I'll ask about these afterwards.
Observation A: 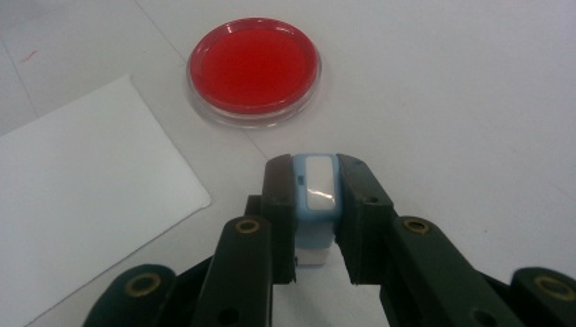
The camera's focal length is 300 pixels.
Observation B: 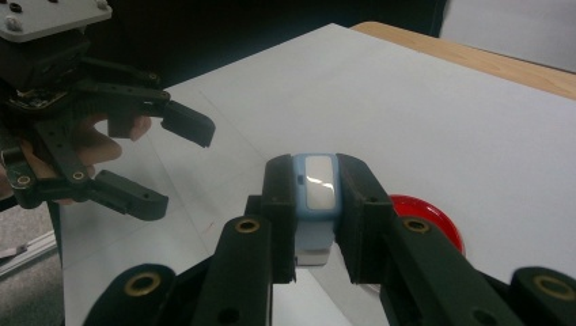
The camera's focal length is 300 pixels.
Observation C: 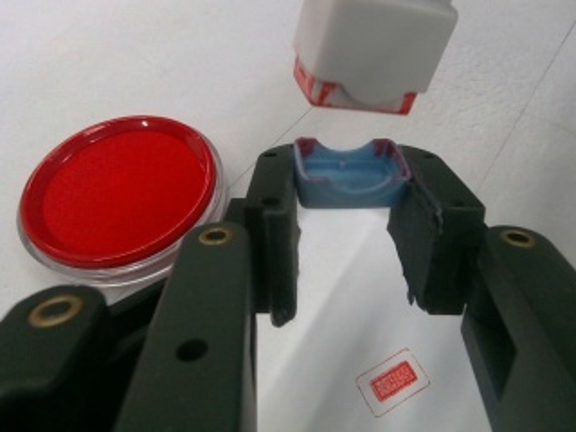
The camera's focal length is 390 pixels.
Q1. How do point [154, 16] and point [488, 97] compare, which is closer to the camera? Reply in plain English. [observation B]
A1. Point [488, 97].

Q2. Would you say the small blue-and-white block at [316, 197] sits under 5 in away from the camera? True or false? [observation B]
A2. true

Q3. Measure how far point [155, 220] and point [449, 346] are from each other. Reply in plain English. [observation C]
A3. My estimate is 5 in.

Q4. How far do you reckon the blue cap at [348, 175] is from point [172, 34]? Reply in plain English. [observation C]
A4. roughly 8 in

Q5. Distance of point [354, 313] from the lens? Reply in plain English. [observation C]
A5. Looks like 6 in.

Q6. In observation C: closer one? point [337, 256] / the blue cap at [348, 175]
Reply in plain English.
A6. The blue cap at [348, 175].

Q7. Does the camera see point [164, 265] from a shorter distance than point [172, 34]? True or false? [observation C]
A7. true

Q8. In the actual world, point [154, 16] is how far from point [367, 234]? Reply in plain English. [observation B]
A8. Just about 40 in.

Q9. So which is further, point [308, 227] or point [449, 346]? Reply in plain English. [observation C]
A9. It would be point [308, 227].

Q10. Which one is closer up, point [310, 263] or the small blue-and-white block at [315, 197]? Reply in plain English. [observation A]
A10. Should be the small blue-and-white block at [315, 197].

